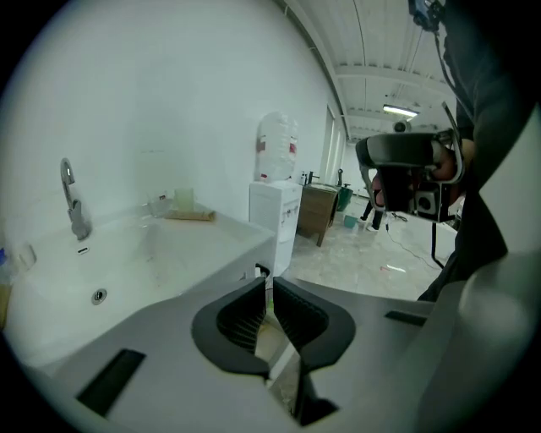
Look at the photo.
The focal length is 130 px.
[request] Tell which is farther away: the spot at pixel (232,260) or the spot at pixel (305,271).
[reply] spot at pixel (305,271)
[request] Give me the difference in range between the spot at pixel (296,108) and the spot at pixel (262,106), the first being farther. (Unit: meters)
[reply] 0.351
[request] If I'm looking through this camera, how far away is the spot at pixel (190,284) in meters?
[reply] 0.170
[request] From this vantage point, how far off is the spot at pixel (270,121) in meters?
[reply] 0.733
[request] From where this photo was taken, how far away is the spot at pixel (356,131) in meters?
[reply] 3.707
